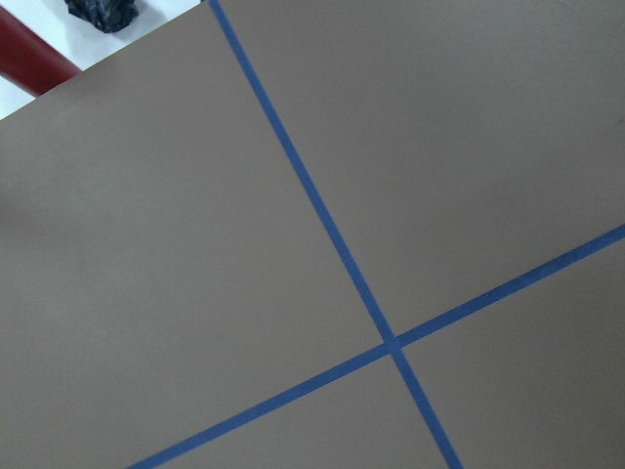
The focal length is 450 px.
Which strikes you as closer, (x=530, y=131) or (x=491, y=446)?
(x=491, y=446)

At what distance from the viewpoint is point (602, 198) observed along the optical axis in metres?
0.362

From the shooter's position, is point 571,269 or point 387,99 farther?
point 387,99

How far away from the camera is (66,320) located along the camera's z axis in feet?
1.393

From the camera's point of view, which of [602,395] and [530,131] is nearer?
[602,395]

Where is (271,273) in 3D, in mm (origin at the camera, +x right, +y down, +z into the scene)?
(-36, 32, 398)

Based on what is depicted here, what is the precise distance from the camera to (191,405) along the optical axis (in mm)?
390

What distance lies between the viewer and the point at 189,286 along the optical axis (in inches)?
16.12

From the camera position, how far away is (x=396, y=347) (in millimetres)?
369

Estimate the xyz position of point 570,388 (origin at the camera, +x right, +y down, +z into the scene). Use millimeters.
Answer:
(195, 114, 342)

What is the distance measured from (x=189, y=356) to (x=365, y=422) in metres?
0.160

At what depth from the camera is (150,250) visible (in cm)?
42.3

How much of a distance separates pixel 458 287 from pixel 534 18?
0.248 m

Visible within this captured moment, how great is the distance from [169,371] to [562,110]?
403 millimetres

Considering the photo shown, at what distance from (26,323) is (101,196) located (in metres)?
0.139

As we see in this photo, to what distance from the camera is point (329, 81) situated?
421 millimetres

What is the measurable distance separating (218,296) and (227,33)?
0.257 m

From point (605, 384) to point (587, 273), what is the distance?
84mm

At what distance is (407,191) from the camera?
0.390 meters

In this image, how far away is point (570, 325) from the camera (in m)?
0.349

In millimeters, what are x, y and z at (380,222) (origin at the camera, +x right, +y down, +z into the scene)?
(58, -13, 389)
